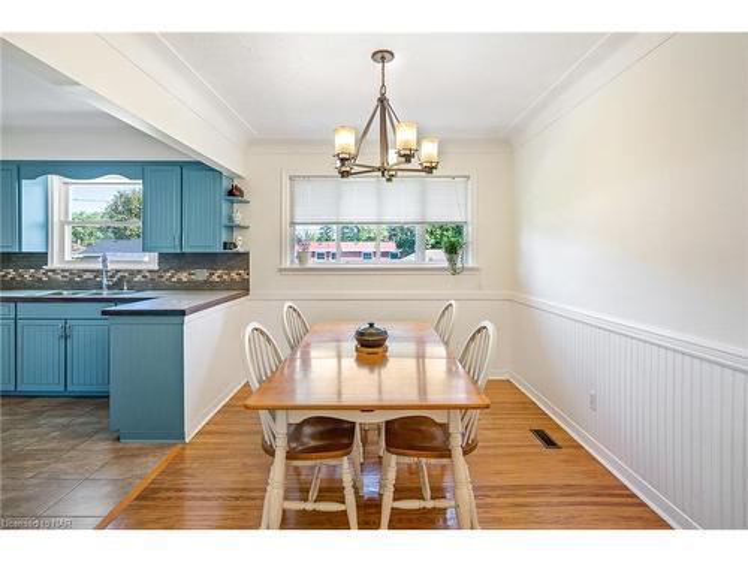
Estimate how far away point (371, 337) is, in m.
2.24
